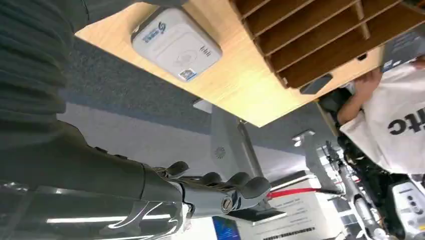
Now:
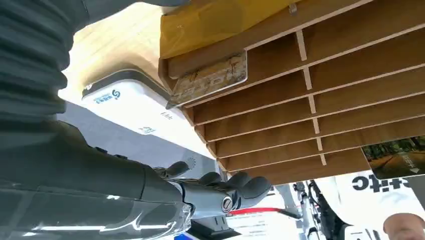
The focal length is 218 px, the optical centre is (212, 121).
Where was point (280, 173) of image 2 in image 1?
[325, 62]
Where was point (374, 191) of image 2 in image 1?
[415, 131]
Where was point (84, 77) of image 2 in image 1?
[131, 22]
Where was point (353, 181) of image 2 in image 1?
[389, 127]
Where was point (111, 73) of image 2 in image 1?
[153, 12]
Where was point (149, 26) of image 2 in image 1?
out of view
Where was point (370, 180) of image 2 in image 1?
[408, 121]
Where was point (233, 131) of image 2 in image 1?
[277, 16]
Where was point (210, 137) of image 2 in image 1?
[256, 30]
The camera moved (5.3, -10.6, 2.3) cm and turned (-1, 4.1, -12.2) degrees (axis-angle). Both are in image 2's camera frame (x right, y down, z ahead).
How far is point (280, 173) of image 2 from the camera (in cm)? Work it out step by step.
Match in image 1: (325, 62)
Lens distortion: small
Without the rotation = (325, 62) rotated by (1, -4.1, 12.2) degrees = (316, 83)
Shift in y = 83 - 173 = -90 px
Pixels from centre = 83 - 121 = -38 px
Depth = (focal length · move down - pixels from centre · move ahead) / shift = (218 · (-10.6) - (-38) · 2.3) / (-90) = (-2310.8 - (-87.4)) / (-90) = -2223.4 / (-90) = 24.7 cm
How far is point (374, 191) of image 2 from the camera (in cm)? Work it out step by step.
Match in image 1: (415, 131)
Lens distortion: small
Without the rotation = (415, 131) rotated by (1, -4.1, 12.2) degrees = (382, 165)
Shift in y = 165 - 191 = -26 px
Pixels from centre = 165 - 121 = 44 px
Depth = (focal length · move down - pixels from centre · move ahead) / shift = (218 · (-10.6) - 44 · 2.3) / (-26) = (-2310.8 - 101.2) / (-26) = -2412 / (-26) = 92.8 cm
